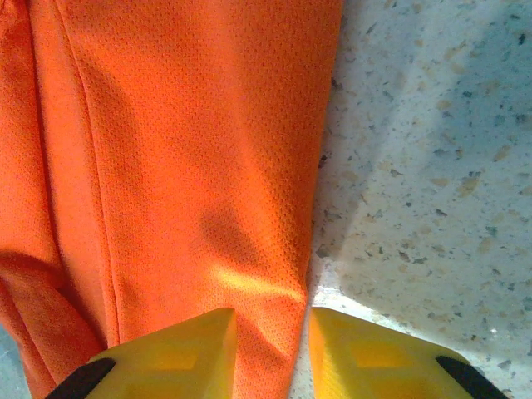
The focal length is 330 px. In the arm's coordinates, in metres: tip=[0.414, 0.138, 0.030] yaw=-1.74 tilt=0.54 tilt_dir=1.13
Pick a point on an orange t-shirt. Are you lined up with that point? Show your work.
Orange t-shirt: at (270, 300)
Spot straight below the gripper: (293, 299)
Error right in the image ≈ -0.009 m
Error up in the image ≈ -0.003 m
Image right, in the arm's axes = (cos(yaw), sin(yaw)) = (cos(-1.74), sin(-1.74)) = (-0.168, -0.986)
Image up, in the arm's axes = (-sin(yaw), cos(yaw)) = (0.986, -0.168)
Move = error right * image right + error up * image up = -0.009 * (-0.168, -0.986) + (-0.003) * (0.986, -0.168) = (-0.001, 0.009) m
New position = tip + move = (0.414, 0.138) + (-0.001, 0.009) = (0.413, 0.147) m
Distance to move = sqrt((-0.001)^2 + 0.009^2) = 0.009 m
Lined up (within 0.02 m)? 0.009 < 0.02, so yes
